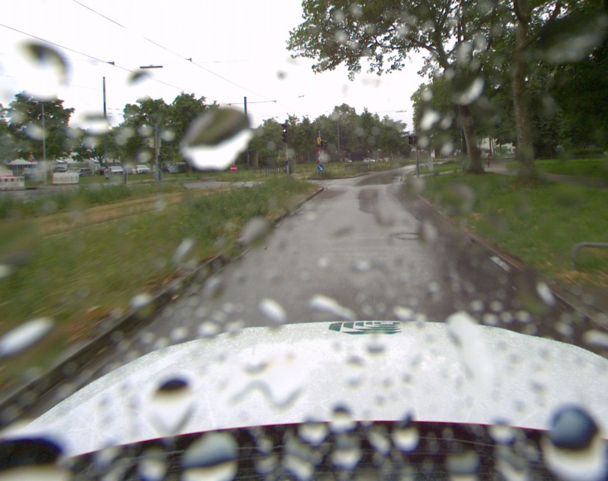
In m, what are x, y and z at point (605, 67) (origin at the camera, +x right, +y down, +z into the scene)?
(15.54, -8.56, 19.49)

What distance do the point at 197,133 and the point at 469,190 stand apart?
42824 millimetres

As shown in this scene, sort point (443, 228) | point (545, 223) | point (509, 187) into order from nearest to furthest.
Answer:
point (545, 223) → point (443, 228) → point (509, 187)

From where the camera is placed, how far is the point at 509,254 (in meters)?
6.59

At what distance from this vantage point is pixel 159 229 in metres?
8.38

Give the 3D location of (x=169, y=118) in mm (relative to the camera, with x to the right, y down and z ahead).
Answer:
(-15829, -14449, 52700)

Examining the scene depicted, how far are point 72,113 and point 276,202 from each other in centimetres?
3866

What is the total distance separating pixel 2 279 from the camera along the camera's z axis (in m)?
5.06

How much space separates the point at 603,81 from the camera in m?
18.5

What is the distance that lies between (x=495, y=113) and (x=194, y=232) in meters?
49.1

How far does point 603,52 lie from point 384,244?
23.2 meters

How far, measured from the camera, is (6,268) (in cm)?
517

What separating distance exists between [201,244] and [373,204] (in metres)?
8.96

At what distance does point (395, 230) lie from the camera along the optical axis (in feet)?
31.0

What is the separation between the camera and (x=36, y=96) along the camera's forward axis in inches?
1640

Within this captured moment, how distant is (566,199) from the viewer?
985 centimetres

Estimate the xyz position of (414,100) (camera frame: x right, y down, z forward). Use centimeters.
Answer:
(1935, -2367, 7112)

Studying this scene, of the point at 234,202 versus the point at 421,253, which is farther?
the point at 234,202

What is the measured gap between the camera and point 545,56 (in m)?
17.8

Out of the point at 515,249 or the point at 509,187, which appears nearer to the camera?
the point at 515,249

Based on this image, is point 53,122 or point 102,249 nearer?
point 102,249

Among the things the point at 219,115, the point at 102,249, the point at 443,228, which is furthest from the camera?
the point at 219,115

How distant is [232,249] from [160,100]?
149ft
